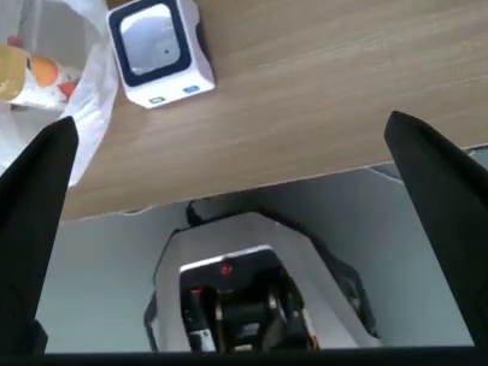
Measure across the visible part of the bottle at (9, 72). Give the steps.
Actual size ≈ 5.9 cm
Opposite edges: (2, 100), (16, 47)
Size in the image = √((16 − 2)² + (100 − 47)²) = 55 px
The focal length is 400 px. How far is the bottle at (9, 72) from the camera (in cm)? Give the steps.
Depth = focal length × actual size / size in the image = 400 × 5.9 / 55 = 42.9 cm
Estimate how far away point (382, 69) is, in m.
0.410
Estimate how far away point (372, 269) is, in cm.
103.4
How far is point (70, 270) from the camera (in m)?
1.384
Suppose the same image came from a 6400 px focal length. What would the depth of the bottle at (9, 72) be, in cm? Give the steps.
Depth = focal length × actual size / size in the image = 6400 × 5.9 / 55 = 686.5 cm
